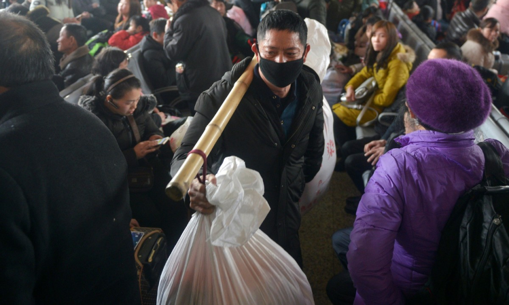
Width-wise, the purple fuzzy hat located at (448, 95) comes in at 0.26 meters.
The true width of the man wearing black face mask located at (269, 126) is 0.47 meters.
Relative to the camera, the purple fuzzy hat located at (448, 95) sits at a depth of 1.34 meters.
In this image, the depth of the man wearing black face mask located at (269, 126) is roughly 1.63 meters.
In real life, the white plastic bag located at (328, 134) is about 0.89 meters long.
